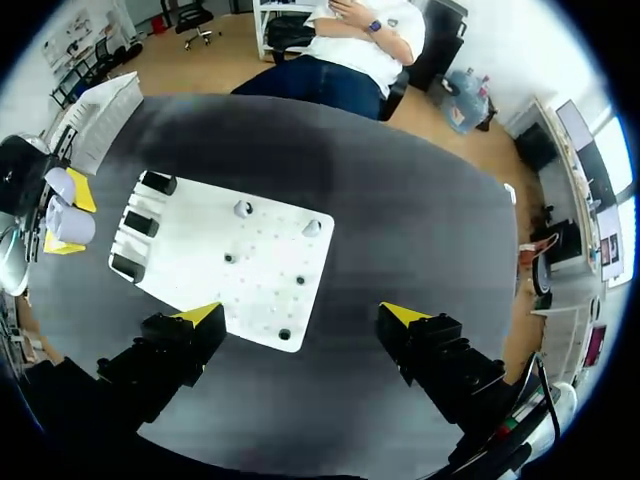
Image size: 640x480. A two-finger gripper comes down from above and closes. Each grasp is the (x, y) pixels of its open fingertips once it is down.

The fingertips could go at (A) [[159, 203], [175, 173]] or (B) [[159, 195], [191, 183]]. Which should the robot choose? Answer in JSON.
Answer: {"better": "A", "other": "slips"}

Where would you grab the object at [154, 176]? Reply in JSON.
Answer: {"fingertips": [[156, 200], [169, 172]]}

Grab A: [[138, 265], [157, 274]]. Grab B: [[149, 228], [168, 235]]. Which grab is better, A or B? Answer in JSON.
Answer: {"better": "B", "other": "misses"}

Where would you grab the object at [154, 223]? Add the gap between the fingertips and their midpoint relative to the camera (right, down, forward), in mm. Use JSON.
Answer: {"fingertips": [[149, 249], [168, 214]], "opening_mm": 52, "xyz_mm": [-187, -1, 217]}

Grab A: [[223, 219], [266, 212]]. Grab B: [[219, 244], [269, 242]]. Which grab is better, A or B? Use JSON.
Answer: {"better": "A", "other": "misses"}

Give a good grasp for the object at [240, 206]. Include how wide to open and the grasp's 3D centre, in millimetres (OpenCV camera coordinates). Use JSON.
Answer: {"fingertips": [[230, 218], [259, 214]], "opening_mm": 35, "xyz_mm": [-71, -18, 228]}

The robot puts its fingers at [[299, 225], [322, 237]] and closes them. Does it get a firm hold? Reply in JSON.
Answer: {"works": true}

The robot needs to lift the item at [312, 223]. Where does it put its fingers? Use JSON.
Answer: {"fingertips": [[294, 227], [327, 236]]}

